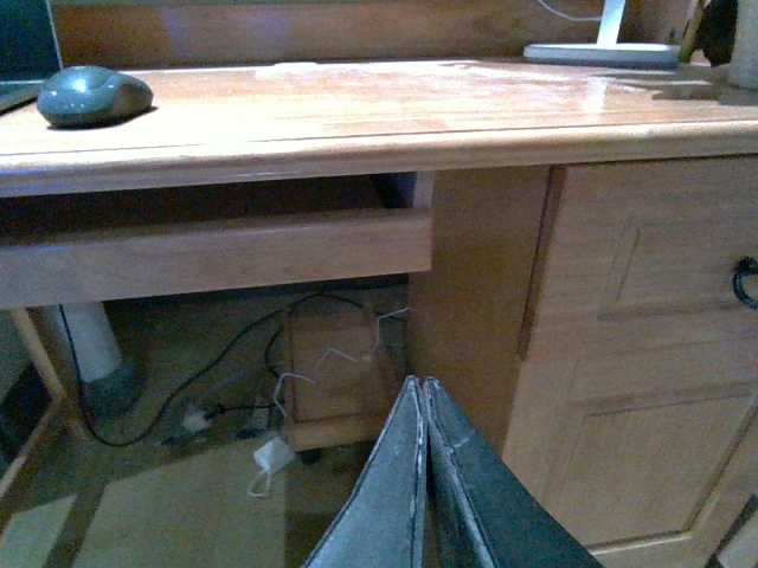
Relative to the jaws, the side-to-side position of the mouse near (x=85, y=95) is 22.8cm to the left.
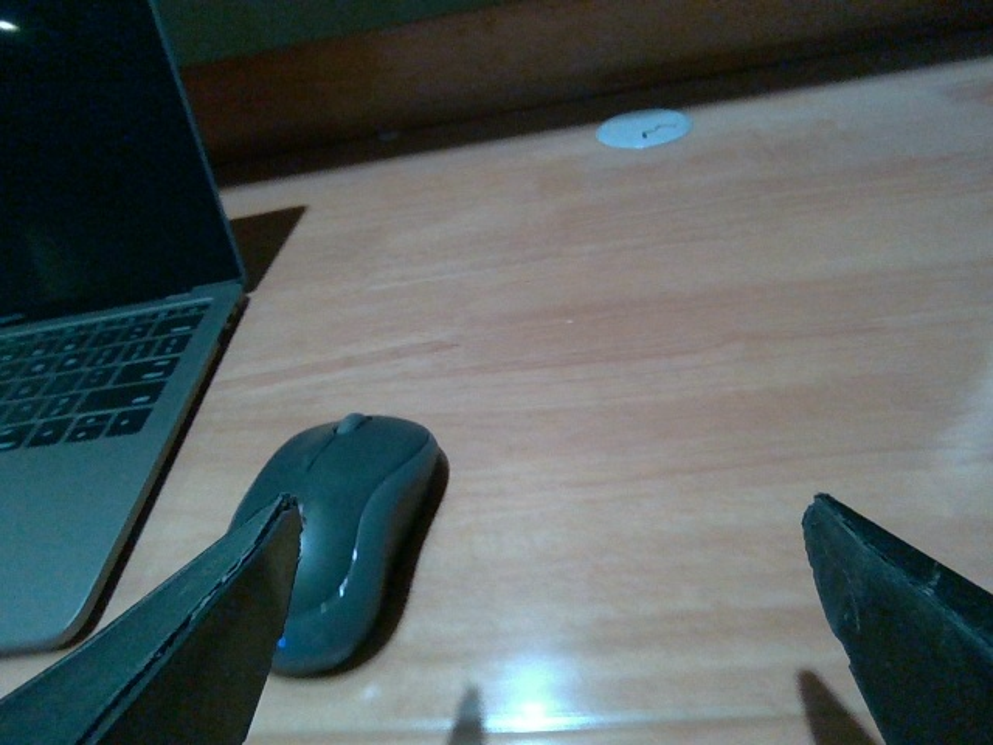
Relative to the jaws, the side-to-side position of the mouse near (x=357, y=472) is 5.3cm to the left.
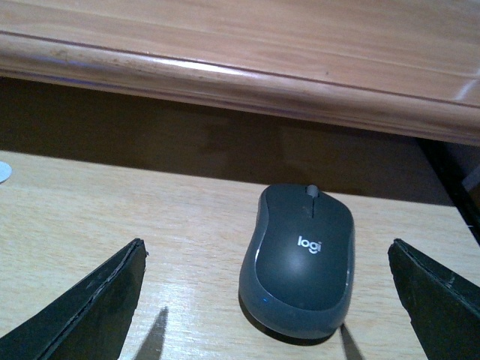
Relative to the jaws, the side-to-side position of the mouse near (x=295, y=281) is 1.7cm to the right.
